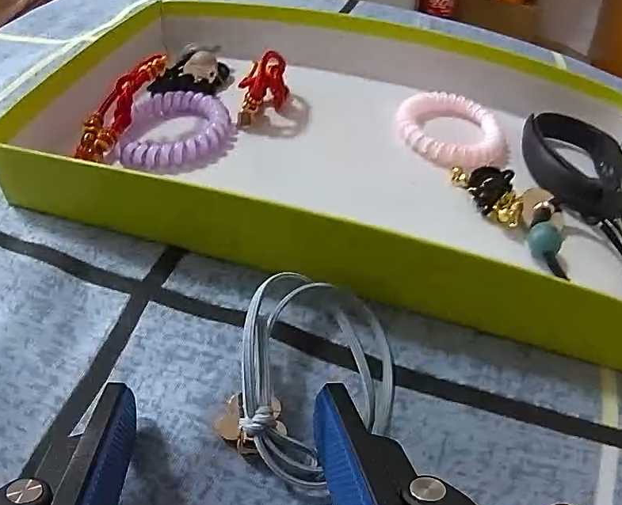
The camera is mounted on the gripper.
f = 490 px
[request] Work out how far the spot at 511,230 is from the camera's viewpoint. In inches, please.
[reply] 6.9 in.
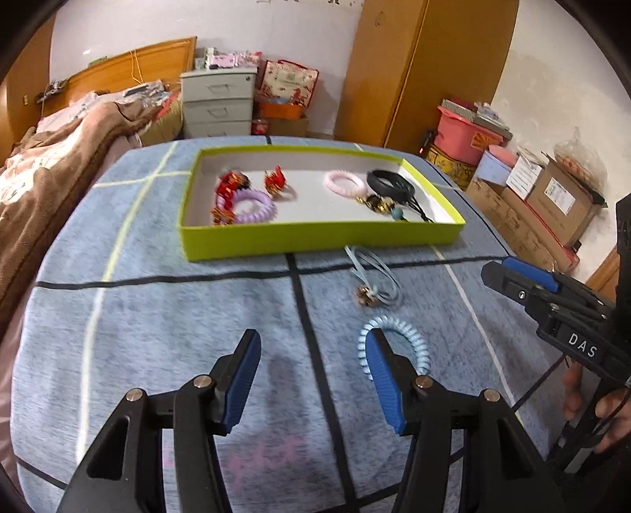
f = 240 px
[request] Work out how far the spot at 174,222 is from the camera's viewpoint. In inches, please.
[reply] 7.6 in.
